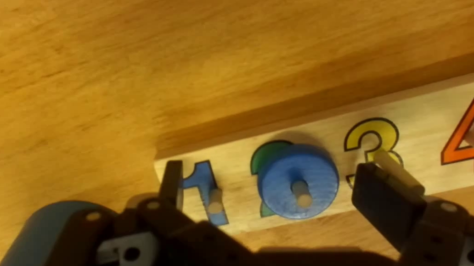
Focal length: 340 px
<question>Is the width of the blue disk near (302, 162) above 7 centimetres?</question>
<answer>no</answer>
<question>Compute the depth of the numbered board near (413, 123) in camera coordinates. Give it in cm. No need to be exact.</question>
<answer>16 centimetres</answer>
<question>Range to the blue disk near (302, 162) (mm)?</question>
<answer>156 millimetres</answer>
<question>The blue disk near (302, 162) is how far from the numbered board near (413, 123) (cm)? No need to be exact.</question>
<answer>5 centimetres</answer>
